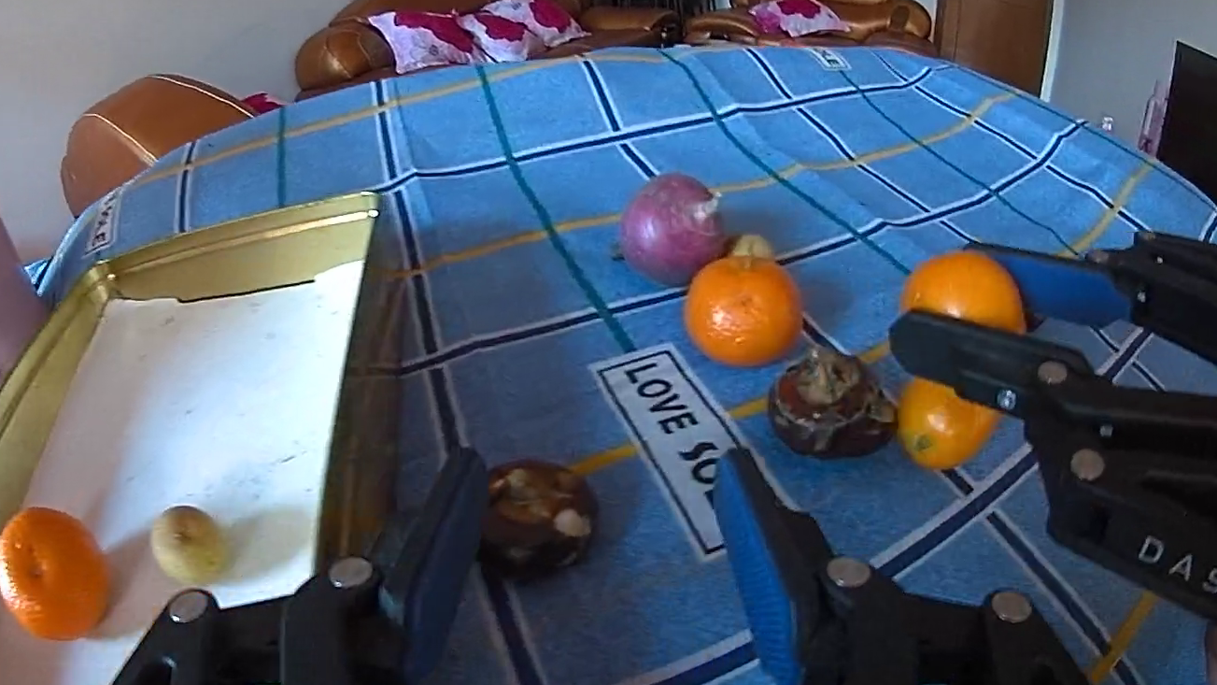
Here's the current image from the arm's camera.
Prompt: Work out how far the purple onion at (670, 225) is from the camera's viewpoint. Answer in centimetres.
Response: The estimated depth of the purple onion at (670, 225) from the camera is 24.0 centimetres.

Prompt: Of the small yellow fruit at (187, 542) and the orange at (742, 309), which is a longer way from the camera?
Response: Of the small yellow fruit at (187, 542) and the orange at (742, 309), the more remote from the camera is the orange.

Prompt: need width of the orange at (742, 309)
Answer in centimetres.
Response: The span of the orange at (742, 309) from edge to edge is 4.5 centimetres.

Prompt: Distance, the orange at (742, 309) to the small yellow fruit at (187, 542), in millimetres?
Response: From the orange at (742, 309) to the small yellow fruit at (187, 542) it is 205 millimetres.

